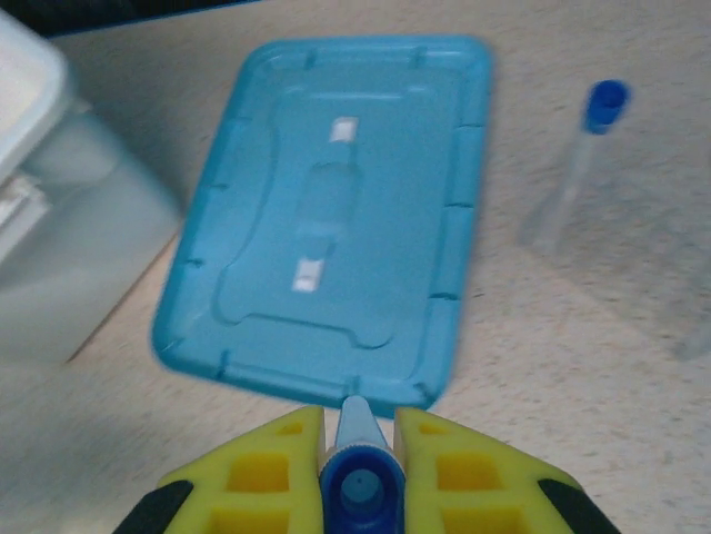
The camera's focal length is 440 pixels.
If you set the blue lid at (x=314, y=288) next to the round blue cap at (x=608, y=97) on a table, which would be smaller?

round blue cap

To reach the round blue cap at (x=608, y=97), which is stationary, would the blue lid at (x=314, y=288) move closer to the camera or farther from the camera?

closer

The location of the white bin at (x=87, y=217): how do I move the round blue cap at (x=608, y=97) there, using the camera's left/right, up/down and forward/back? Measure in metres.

left by 0.295, down by 0.032, forward by 0.132

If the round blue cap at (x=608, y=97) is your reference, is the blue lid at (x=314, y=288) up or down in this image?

down

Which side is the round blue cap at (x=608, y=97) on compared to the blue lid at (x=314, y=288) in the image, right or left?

right

